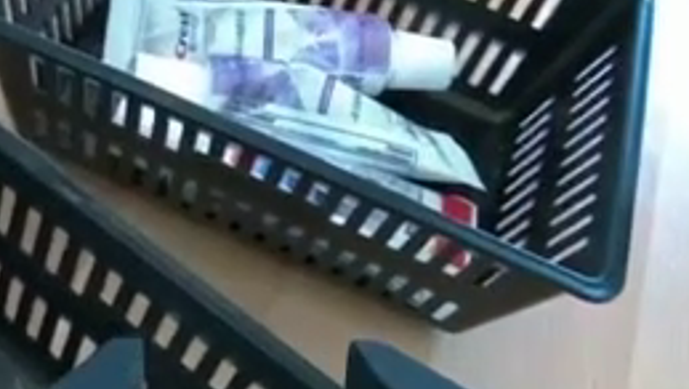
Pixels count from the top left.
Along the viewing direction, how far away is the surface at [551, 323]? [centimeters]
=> 24.7 centimeters.
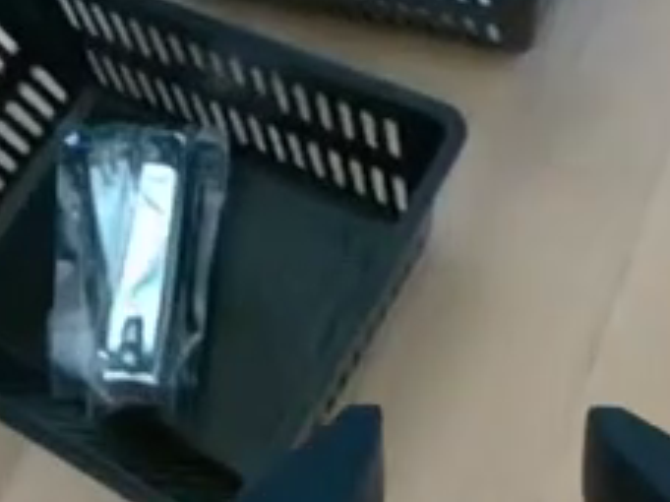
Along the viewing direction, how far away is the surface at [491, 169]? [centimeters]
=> 27.6 centimeters.
